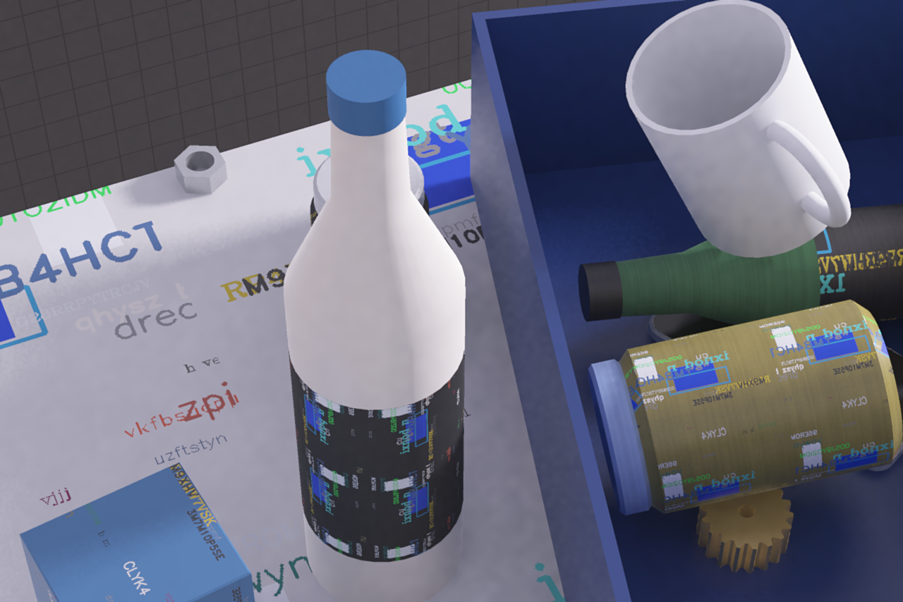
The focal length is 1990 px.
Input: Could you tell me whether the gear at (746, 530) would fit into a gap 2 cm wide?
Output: nope
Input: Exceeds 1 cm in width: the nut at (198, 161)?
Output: yep
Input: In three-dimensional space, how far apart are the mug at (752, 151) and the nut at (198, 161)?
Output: 35.3 cm
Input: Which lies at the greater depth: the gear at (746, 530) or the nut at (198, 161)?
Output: the nut
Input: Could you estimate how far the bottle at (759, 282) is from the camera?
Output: 100.6 cm
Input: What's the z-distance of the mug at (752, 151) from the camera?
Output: 93.7 cm
